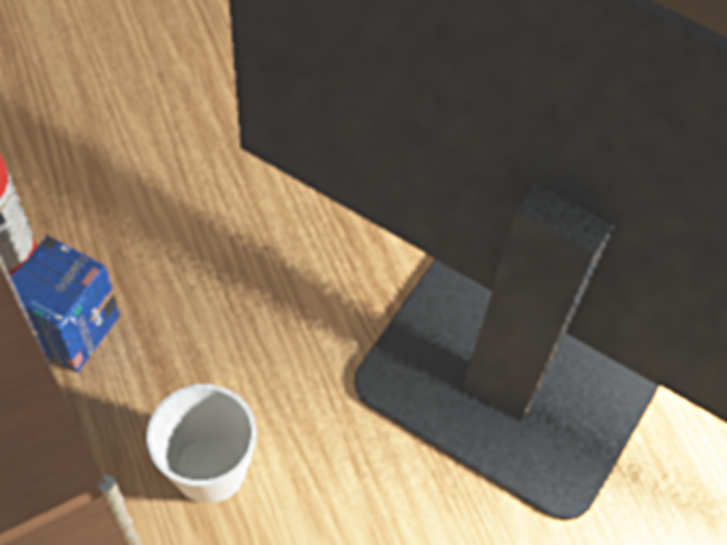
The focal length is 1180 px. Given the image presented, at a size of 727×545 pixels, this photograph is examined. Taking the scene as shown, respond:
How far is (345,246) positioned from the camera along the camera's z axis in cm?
103.6

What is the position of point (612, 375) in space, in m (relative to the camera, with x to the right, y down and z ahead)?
(0.207, 0.085, 0.976)

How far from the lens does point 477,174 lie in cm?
77.0

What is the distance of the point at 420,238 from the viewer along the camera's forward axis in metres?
0.874

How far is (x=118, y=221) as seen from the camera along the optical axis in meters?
1.038

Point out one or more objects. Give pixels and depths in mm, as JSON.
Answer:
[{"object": "monitor", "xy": [629, 150], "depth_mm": 669}]

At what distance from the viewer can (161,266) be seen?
1.017 meters

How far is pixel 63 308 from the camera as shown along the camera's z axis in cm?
89.6

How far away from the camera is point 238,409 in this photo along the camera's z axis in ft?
2.903

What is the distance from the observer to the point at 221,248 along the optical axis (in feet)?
3.375
